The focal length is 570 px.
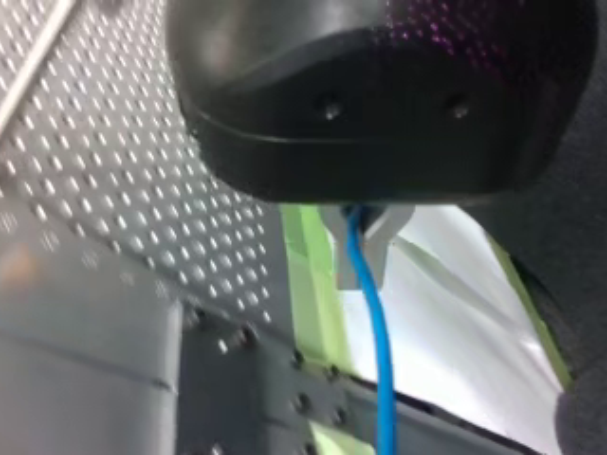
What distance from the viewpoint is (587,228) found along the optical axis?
795 millimetres

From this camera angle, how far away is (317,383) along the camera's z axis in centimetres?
34.9

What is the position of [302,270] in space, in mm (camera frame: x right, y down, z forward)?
(-1, 31, 419)

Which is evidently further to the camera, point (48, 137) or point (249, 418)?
point (48, 137)

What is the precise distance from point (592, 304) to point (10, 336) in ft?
2.418

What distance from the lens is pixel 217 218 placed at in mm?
388

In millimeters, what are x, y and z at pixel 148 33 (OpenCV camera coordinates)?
(-128, -161, 488)

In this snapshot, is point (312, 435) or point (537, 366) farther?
point (537, 366)

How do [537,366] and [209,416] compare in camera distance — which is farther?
[537,366]

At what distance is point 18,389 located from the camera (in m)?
0.225

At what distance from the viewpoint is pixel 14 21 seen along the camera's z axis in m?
0.370

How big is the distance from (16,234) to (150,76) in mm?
211

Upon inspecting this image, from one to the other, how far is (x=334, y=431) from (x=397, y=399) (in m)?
0.090

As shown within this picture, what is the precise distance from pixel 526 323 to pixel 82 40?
1.912ft

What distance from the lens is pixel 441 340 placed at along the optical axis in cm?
51.5

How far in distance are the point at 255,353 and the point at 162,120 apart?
0.189 metres

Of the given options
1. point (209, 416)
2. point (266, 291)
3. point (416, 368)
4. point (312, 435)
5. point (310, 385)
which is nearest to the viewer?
point (209, 416)

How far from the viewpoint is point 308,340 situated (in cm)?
37.1

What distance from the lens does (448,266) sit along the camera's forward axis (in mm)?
633

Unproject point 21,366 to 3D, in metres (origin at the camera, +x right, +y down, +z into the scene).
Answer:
(-0.112, 0.056, 0.232)

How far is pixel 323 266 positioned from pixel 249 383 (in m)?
0.155

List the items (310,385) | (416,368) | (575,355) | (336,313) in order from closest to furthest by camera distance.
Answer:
(310,385)
(336,313)
(416,368)
(575,355)

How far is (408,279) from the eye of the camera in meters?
0.557
